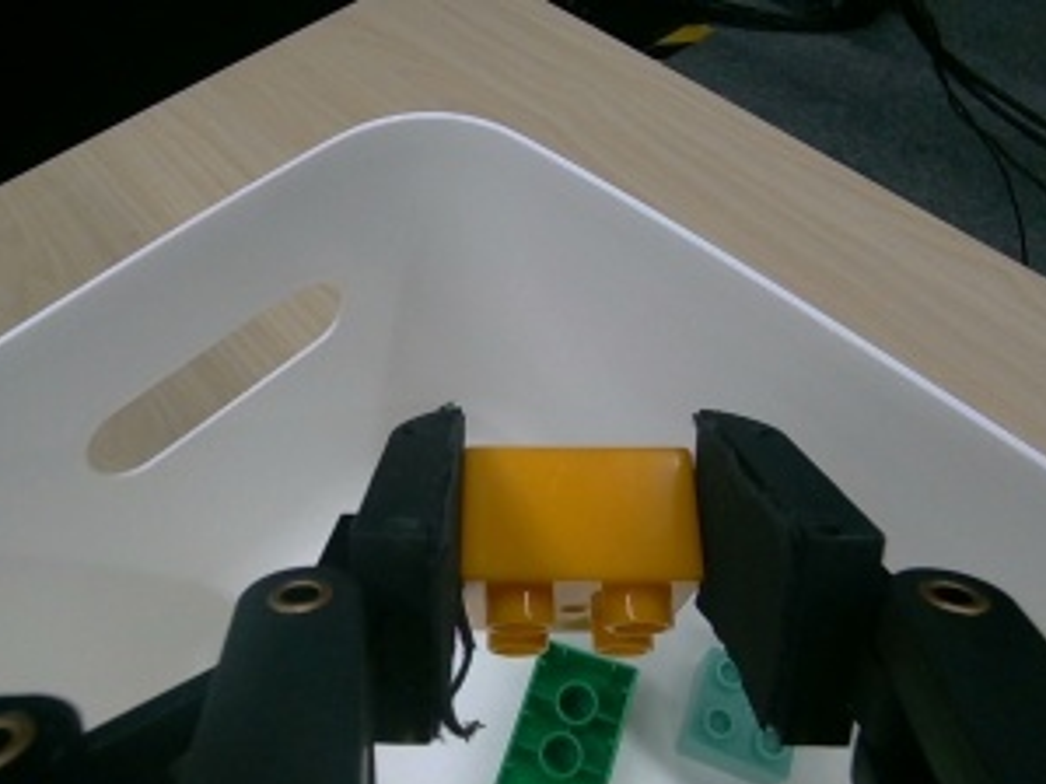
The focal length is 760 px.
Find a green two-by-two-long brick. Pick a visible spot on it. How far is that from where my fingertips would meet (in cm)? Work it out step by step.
Where the fingertips would meet: pixel (572, 463), depth ≈ 11.2 cm
Green two-by-two-long brick: pixel (568, 722), depth ≈ 23.5 cm
Ahead = object depth - fingertip depth = 23.5 - 11.2 = 12.3 cm
Right of the fingertips ≈ 0.8 cm
Down from the fingertips ≈ 8.8 cm
Total distance = √(ahead² + right² + down²) = √(12.3² + 0.8² + 8.8²) = 15.1 cm
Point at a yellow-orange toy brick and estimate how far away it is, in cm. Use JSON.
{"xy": [578, 516], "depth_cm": 9.5}
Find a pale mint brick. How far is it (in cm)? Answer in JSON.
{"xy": [729, 722], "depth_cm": 23.4}
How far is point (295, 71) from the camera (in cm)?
45.8
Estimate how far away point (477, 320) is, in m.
0.26
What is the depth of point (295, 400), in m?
0.24
